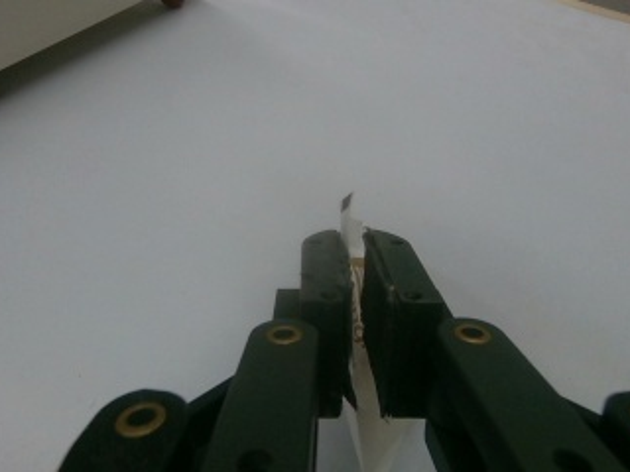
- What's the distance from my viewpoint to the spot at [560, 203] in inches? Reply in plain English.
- Its depth is about 7.1 inches.
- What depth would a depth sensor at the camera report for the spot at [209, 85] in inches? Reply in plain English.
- 8.3 inches or so.
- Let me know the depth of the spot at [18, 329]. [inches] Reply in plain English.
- Roughly 5.3 inches from the viewpoint.
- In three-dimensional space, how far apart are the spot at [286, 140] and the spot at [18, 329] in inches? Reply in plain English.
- About 4.8 inches, straight-line.
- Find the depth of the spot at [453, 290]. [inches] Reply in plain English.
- 6.0 inches.
